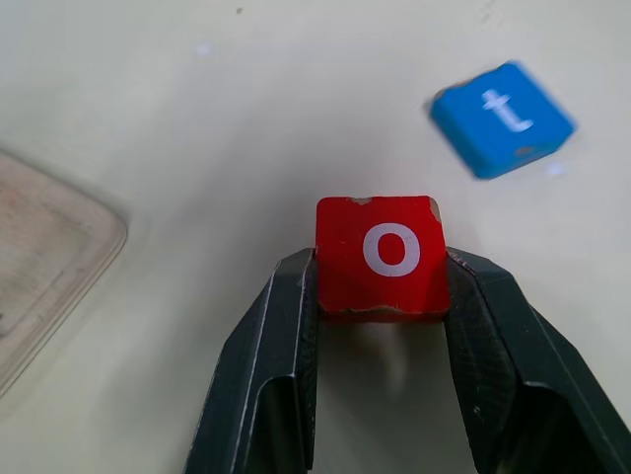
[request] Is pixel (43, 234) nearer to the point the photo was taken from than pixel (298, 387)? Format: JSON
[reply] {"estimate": false}
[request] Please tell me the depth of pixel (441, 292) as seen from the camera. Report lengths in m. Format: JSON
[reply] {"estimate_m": 0.089}
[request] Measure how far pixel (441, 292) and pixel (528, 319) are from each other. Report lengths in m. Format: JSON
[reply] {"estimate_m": 0.024}
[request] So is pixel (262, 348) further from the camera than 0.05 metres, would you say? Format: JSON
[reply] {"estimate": true}
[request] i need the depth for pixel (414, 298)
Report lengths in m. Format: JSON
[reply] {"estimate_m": 0.089}
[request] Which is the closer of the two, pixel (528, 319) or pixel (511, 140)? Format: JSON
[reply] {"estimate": "pixel (528, 319)"}
